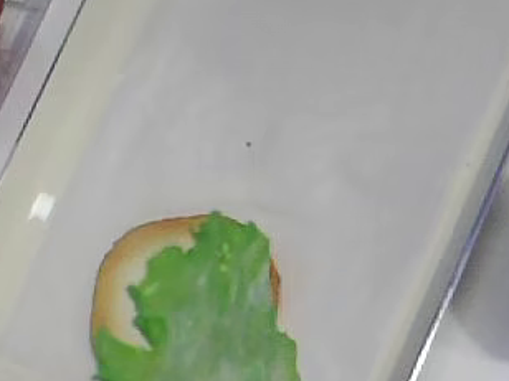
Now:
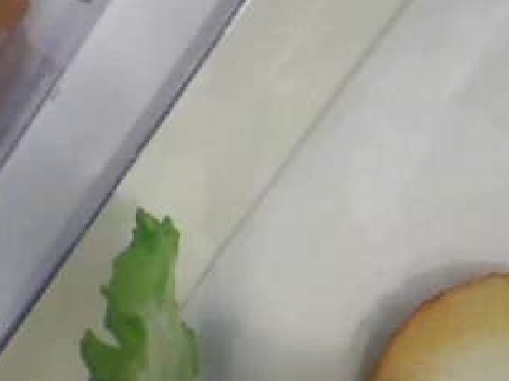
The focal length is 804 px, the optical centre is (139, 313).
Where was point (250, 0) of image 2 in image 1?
[15, 150]
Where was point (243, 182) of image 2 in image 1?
[33, 234]
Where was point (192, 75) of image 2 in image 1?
out of view
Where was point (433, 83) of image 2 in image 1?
[104, 168]
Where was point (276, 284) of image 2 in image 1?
[54, 275]
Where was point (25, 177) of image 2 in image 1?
out of view
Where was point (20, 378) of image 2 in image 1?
out of view
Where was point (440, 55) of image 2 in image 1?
[104, 156]
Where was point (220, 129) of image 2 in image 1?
[17, 212]
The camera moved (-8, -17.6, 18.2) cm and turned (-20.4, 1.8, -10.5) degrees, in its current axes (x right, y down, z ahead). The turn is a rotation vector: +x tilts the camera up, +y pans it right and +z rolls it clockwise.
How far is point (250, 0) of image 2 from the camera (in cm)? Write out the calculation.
Match in image 1: (15, 150)
Lens distortion: small
Corrected for the turn = (15, 150) rotated by (20.4, -1.8, 10.5) degrees = (33, -215)
Shift in x = 33 - 250 = -217 px
Pixels from centre = 33 - 139 = -106 px
Depth = (focal length · move right - pixels from centre · move ahead) / shift = (804 · (-8) - (-106) · 18.2) / (-217) = (-6432 - (-1929.2)) / (-217) = -4502.8 / (-217) = 20.8 cm
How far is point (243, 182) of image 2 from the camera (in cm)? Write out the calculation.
Match in image 1: (33, 234)
Lens distortion: small
Corrected for the turn = (33, 234) rotated by (20.4, -1.8, 10.5) degrees = (40, -103)
Shift in y = -103 - 182 = -285 px
Pixels from centre = -103 - 313 = -416 px
Depth = (focal length · move down - pixels from centre · move ahead) / shift = (804 · (-17.6) - (-416) · 18.2) / (-285) = (-14150.4 - (-7571.2)) / (-285) = -6579.2 / (-285) = 23.1 cm
